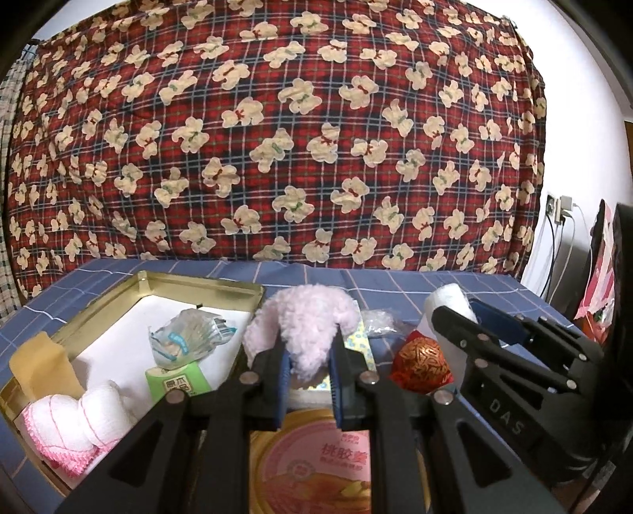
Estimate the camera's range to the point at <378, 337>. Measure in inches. 11.1 in
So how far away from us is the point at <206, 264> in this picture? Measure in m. 0.447 m
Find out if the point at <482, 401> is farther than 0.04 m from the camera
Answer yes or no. yes
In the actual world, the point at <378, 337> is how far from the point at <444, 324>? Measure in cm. 15.4 cm
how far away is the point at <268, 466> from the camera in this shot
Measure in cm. 9.0 cm
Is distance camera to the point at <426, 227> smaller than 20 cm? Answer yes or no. no
